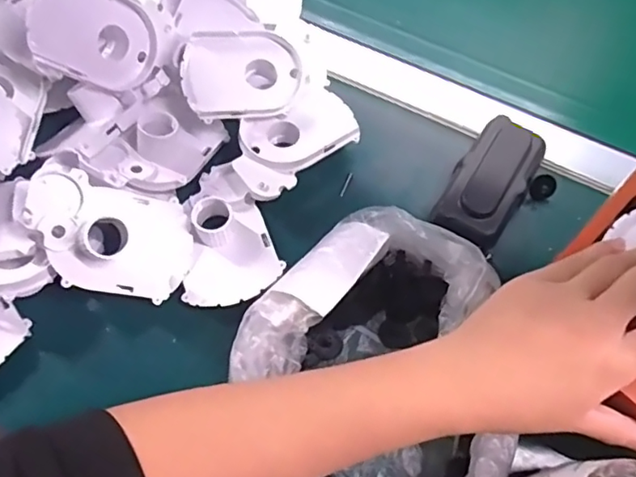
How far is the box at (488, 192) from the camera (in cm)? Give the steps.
Endpoints: (521, 126), (458, 234)
Actual size ≈ 9.4 cm
Size in pixels = √((521 - 458)² + (234 - 126)²) = 125 px
Focal length ≈ 560 px
Distance = focal length × actual size / size in pixels = 560 × 9.4 / 125 = 42.1 cm
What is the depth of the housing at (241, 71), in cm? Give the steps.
Endpoints: (179, 75), (303, 75)
Actual size ≈ 9.2 cm
Size in pixels = 303 - 179 = 124 px
Distance = focal length × actual size / size in pixels = 560 × 9.2 / 124 = 41.5 cm
